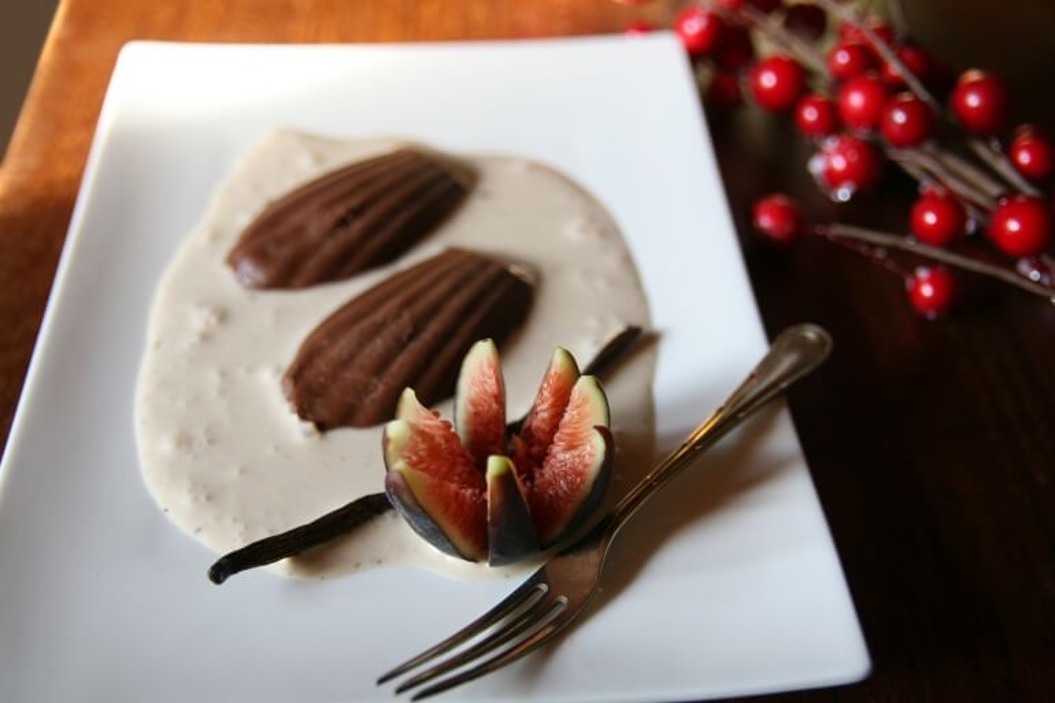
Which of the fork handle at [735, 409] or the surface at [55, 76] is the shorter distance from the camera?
fork handle at [735, 409]
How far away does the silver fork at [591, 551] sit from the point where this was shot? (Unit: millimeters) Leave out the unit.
366
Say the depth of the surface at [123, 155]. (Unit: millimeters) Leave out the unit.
448
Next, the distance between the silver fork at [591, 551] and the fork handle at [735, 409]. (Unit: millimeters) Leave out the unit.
57
